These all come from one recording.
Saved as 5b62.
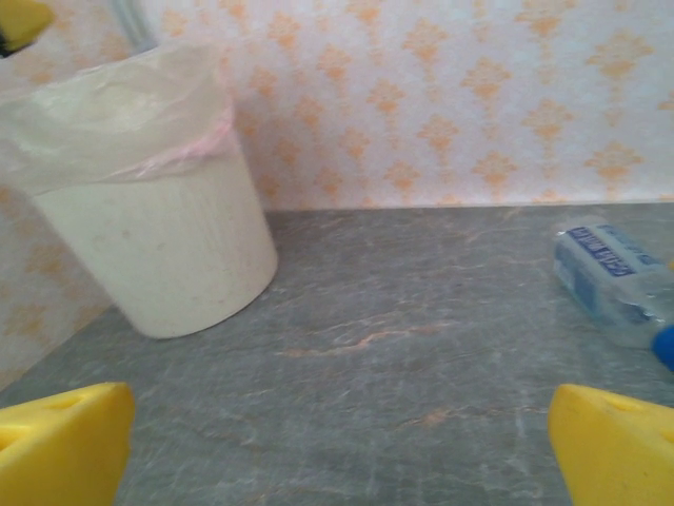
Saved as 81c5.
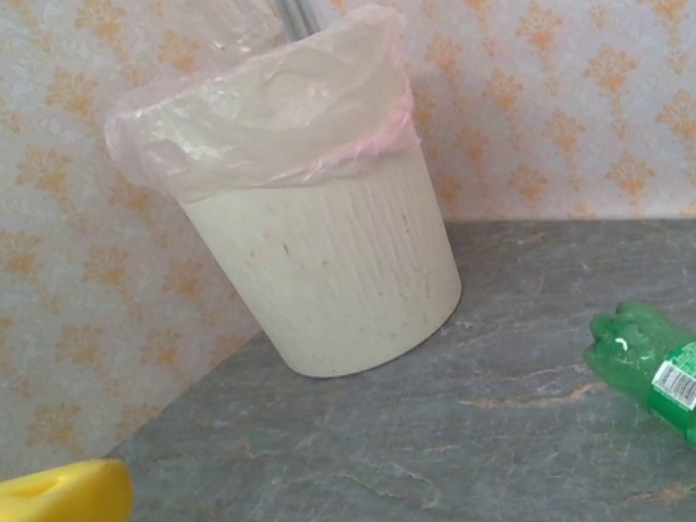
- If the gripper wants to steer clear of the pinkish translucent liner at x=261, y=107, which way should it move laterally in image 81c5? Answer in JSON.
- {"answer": "right"}
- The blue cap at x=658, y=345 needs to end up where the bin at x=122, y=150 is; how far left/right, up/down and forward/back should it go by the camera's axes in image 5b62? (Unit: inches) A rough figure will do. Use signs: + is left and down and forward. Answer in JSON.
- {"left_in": 17, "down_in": -6, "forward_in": 4}
